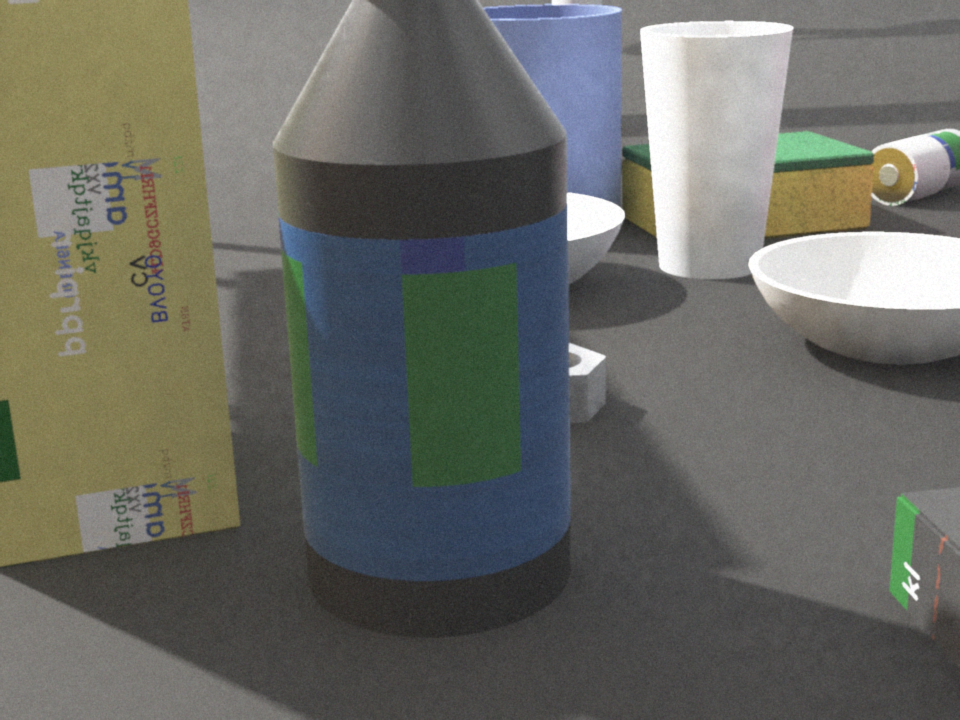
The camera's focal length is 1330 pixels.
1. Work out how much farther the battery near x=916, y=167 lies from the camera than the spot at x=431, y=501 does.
About 39.9 cm further away.
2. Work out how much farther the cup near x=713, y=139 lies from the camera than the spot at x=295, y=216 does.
About 27.3 cm further away.
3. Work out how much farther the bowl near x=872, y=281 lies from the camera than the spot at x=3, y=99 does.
About 21.8 cm further away.
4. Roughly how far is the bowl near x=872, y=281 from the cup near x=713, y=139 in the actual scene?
It comes to 9.1 cm.
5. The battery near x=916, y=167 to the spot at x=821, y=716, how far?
My estimate is 48.3 cm.
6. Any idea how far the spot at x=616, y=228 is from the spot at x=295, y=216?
Close to 28.7 cm.
